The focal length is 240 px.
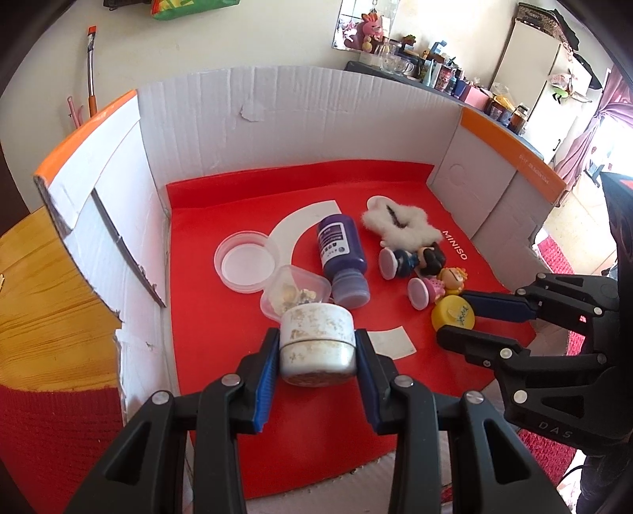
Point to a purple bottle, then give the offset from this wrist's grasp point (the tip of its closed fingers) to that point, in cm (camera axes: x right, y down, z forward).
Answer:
(342, 259), offset (1.5, -4.3, 0.5)

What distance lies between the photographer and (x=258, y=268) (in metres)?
0.149

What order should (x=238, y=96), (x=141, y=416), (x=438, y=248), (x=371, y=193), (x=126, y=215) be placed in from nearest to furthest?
(x=141, y=416)
(x=126, y=215)
(x=238, y=96)
(x=438, y=248)
(x=371, y=193)

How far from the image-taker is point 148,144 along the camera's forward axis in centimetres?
11.5

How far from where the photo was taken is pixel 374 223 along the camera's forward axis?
173 millimetres

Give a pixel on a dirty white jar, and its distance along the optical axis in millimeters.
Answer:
[316, 341], 96 millimeters

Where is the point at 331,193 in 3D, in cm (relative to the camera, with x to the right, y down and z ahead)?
(1.3, -7.1, 20.2)

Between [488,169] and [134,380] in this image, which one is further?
[488,169]

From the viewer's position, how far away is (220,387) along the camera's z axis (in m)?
0.072

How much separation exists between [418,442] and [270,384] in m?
0.060

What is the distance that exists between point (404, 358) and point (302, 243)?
10.2 cm

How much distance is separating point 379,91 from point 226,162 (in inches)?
5.17

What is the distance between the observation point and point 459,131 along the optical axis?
0.180 metres

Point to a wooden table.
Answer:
[48, 292]

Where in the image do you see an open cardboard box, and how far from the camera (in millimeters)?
(277, 115), 143 millimeters

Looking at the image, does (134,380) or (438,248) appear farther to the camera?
(438,248)

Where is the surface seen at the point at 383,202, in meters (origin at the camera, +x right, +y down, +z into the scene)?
(0.058, -0.062, 0.198)

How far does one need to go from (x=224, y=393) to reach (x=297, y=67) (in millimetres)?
185

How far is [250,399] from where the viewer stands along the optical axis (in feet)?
0.232

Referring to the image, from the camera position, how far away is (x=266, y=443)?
0.093 meters

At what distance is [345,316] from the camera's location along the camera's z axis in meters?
0.106
